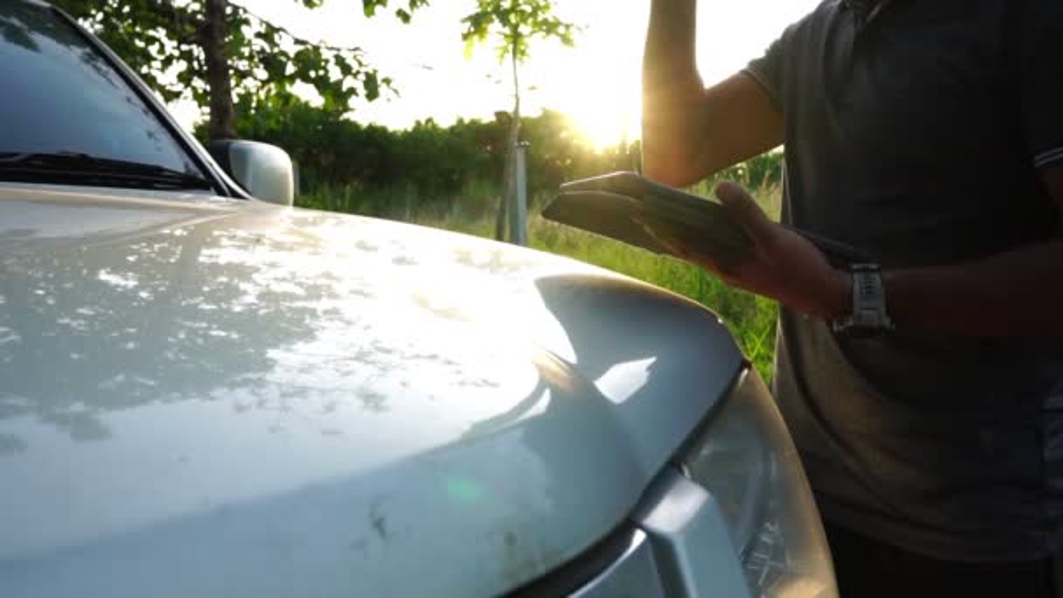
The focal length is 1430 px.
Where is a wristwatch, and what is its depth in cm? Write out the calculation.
Pixel: (866, 305)
Edge pixels: (859, 336), (873, 264)
Size in the image = √((873 − 859)² + (336 − 264)²) = 73 px
Actual size ≈ 7.0 cm
Distance = focal length × actual size / size in the image = 1430 × 7.0 / 73 = 137.1 cm
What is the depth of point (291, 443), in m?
0.978
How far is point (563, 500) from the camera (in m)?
1.034
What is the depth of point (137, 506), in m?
0.920
